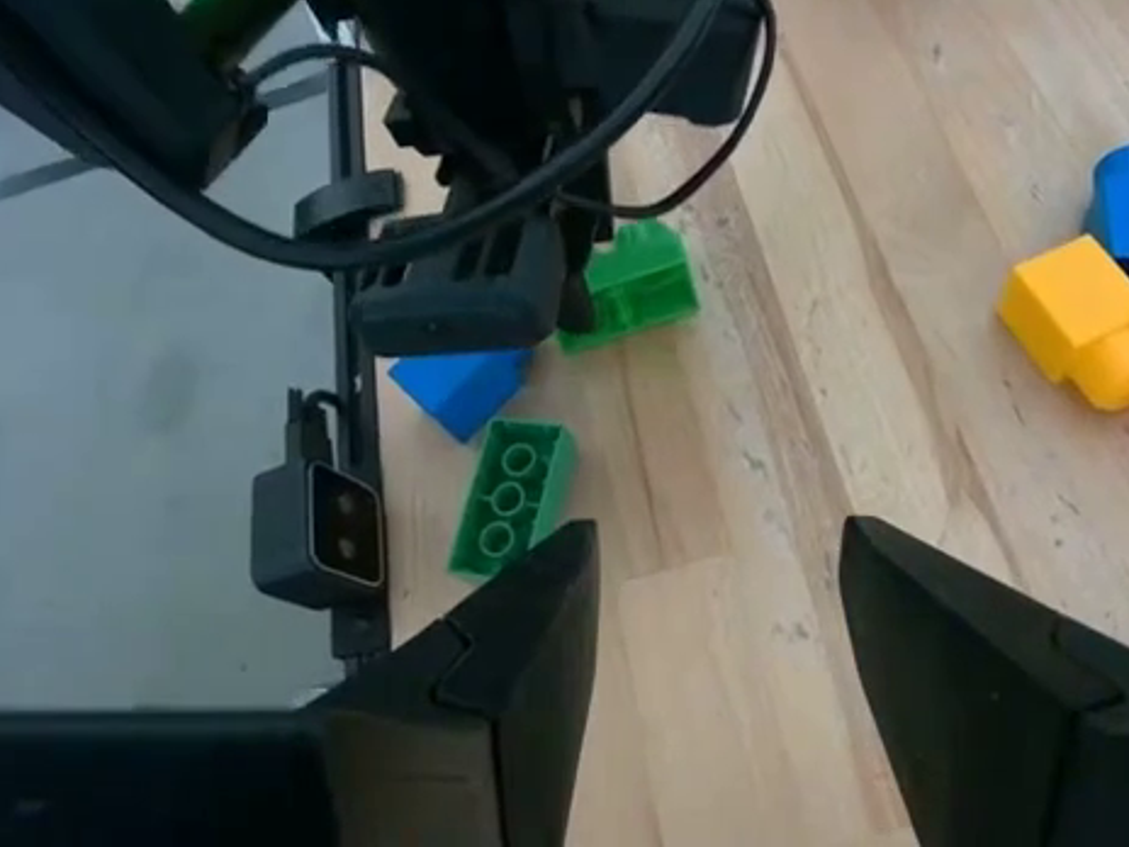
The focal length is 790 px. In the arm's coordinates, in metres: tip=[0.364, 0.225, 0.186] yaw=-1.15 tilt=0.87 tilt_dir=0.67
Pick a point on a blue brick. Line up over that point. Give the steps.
Blue brick: at (461, 385)
Where the gripper would land: (824, 702)
Gap right in the picture ≈ -0.126 m
Gap up in the picture ≈ 0.119 m
Picture right, in the arm's axes = (cos(yaw), sin(yaw)) = (cos(-1.15), sin(-1.15)) = (0.408, -0.913)
Picture up, in the arm's axes = (-sin(yaw), cos(yaw)) = (0.913, 0.408)
Move = gap right * picture right + gap up * picture up = -0.126 * (0.408, -0.913) + 0.119 * (0.913, 0.408) = (0.057, 0.164) m
New position = tip + move = (0.364, 0.225) + (0.057, 0.164) = (0.421, 0.389) m
Distance to move = sqrt(0.057^2 + 0.164^2) = 0.174 m
Lined up before the move (within 0.02 m)? 0.174 >= 0.02, so no
